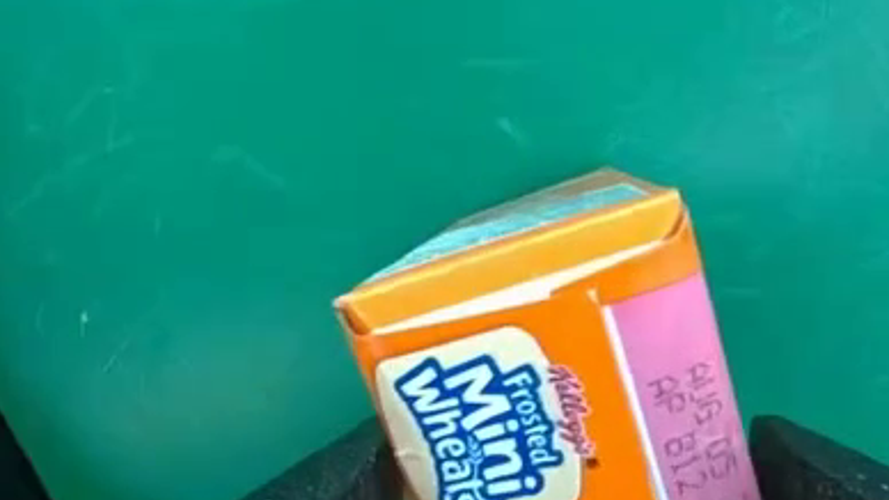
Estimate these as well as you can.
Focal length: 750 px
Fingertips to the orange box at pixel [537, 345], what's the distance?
roughly 0.032 meters
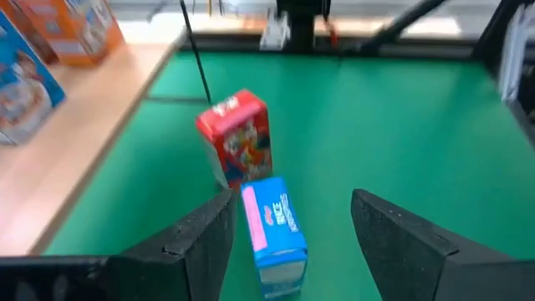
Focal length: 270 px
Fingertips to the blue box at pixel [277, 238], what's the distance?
roughly 0.102 meters
